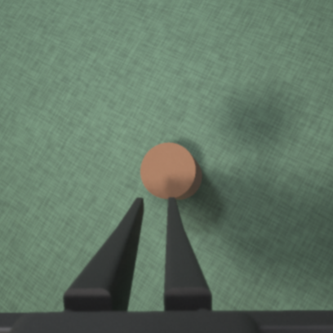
[request] Please verify whether the lens is less than 540 millimeters from the cylinder near (171,171). Yes or no?
[reply] yes
[request] Distance of pixel (59,67) from camera < 440 millimeters? Yes or no?
[reply] yes
[request] Give the depth of pixel (265,252) relative to the camera. Use a full sentence.
[reply] From the viewpoint of this photo, pixel (265,252) is 264 millimeters away.
